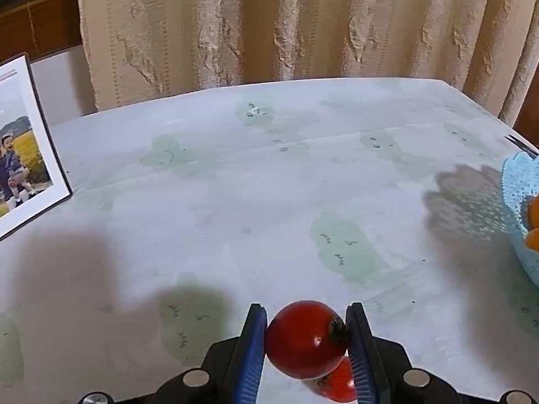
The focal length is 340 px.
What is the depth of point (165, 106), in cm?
34.3
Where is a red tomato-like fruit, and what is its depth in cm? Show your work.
Pixel: (304, 342)
Edges: (274, 317), (339, 362)
Apparent size = sqrt((339 - 274)^2 + (362 - 317)^2) = 79 px
Physical size ≈ 2.8 cm
Distance = focal length * physical size / apparent size = 340 * 2.8 / 79 = 12.1 cm
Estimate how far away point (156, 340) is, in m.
0.19
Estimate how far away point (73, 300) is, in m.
0.20
